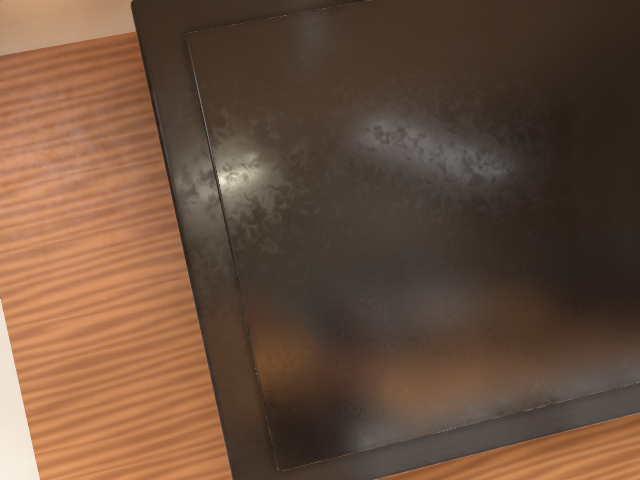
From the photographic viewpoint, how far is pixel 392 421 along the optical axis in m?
1.353

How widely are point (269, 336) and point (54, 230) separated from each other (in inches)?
32.91

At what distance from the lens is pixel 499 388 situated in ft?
4.512

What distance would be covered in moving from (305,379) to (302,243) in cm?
37.1

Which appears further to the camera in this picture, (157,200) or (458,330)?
(157,200)

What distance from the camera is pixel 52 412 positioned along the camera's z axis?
1.600 m

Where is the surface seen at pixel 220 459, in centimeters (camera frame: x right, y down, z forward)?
(-33.2, 73.3, 163.8)

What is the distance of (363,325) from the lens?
1.349 metres

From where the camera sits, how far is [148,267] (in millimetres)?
1627

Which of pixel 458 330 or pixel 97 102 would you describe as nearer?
pixel 458 330

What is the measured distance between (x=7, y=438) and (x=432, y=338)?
146.4 cm

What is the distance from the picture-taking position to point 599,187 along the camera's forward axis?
4.599 feet

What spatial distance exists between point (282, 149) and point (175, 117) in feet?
0.999

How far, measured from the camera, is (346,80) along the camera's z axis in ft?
4.436

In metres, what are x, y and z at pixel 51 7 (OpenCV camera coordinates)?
(-0.925, -0.801, 1.689)

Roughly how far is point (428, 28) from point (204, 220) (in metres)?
0.820

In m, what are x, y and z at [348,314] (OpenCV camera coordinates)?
(0.078, 0.205, 1.346)

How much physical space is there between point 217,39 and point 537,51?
2.944ft

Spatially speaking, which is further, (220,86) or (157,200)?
(157,200)

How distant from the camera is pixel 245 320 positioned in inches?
52.55

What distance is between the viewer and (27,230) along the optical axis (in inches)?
62.99
